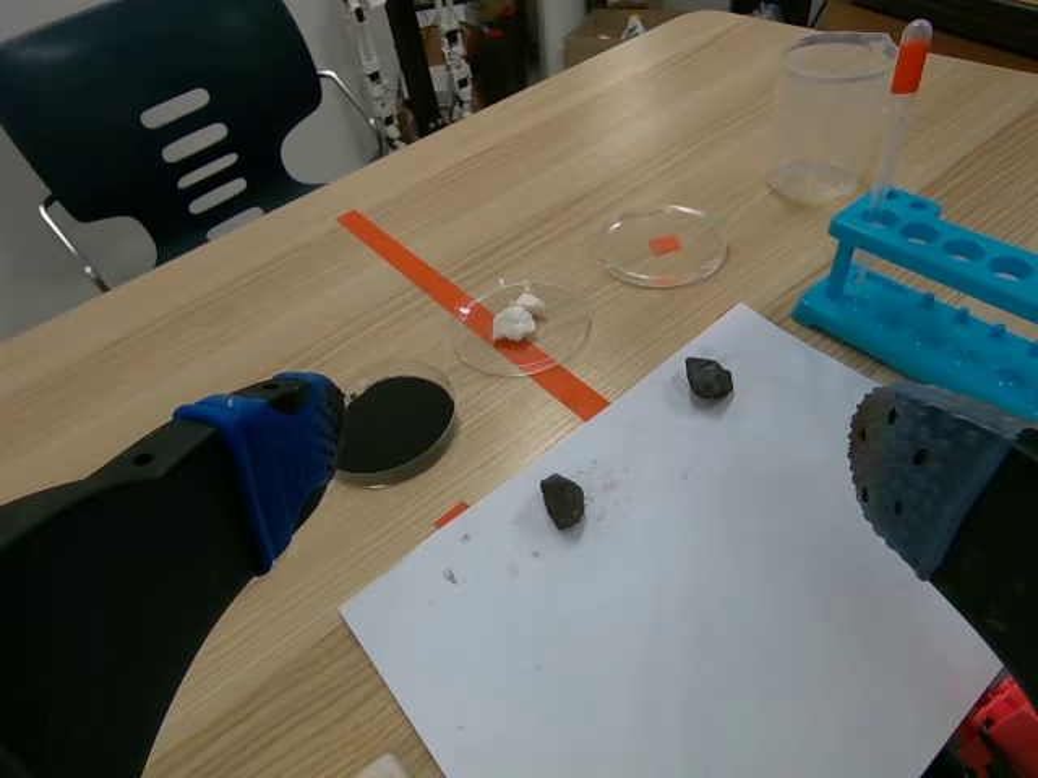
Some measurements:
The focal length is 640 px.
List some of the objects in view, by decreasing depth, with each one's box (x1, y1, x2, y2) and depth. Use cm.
1. cardboard box: [564, 10, 683, 68], 230.8 cm
2. cardboard box: [422, 23, 482, 109], 203.4 cm
3. dark blue chair: [0, 0, 381, 292], 99.0 cm
4. petri dish: [600, 204, 728, 289], 46.3 cm
5. clear plastic beaker: [767, 32, 897, 204], 42.7 cm
6. white chunk: [511, 292, 547, 316], 42.6 cm
7. petri dish: [453, 280, 592, 376], 42.0 cm
8. white chunk: [493, 305, 535, 342], 41.0 cm
9. petri dish: [337, 360, 459, 486], 37.9 cm
10. black powder: [339, 376, 456, 473], 37.8 cm
11. orange tape strip: [339, 211, 608, 421], 37.6 cm
12. blue test tube rack: [793, 190, 1038, 418], 35.4 cm
13. black rock: [686, 357, 733, 400], 35.2 cm
14. black rock: [540, 473, 584, 530], 31.2 cm
15. white paper sheet: [342, 306, 999, 778], 29.2 cm

